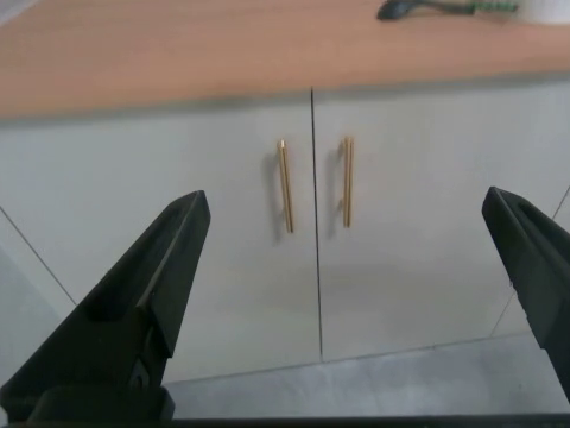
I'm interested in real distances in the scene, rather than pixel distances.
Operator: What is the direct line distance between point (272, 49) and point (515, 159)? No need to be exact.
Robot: 37 cm
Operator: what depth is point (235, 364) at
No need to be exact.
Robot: 88 cm
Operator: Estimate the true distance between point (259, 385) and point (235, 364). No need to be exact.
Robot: 15 cm
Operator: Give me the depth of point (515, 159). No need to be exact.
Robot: 53 cm
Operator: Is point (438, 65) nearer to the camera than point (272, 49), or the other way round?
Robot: point (438, 65)
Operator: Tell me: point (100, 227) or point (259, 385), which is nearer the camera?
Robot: point (100, 227)
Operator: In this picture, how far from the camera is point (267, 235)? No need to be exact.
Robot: 60 cm
